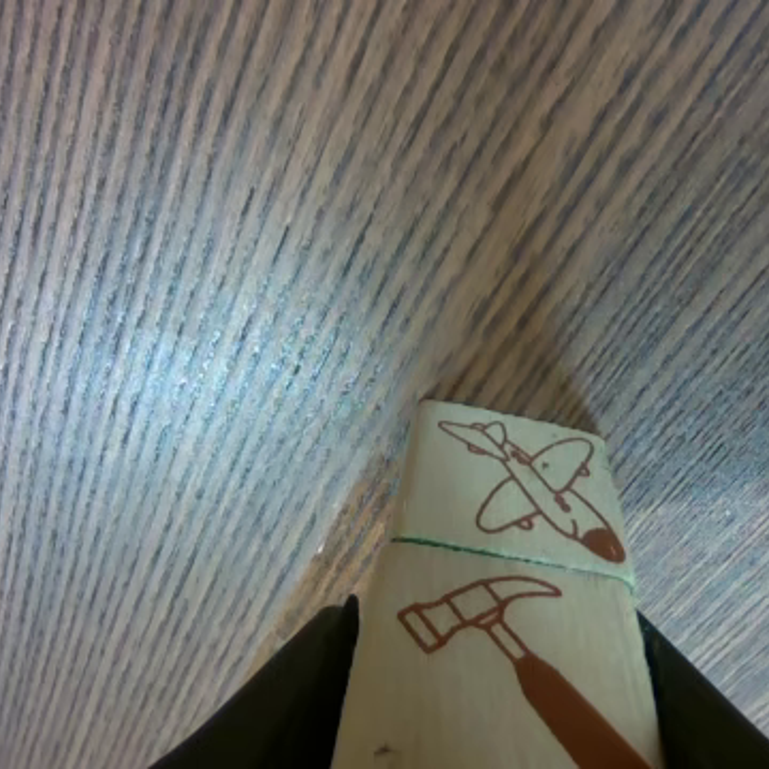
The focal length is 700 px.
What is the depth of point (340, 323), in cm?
9.9
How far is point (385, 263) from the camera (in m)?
0.095
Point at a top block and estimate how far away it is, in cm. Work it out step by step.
Position in the image: (509, 488)
Endpoints: (406, 467), (618, 508)
Size in pixels = √((618 - 406)² + (508 - 467)²) = 216 px
Real size ≈ 2.8 cm
Depth = focal length × real size / size in pixels = 700 × 2.8 / 216 = 9.1 cm
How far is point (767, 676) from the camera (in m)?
0.134
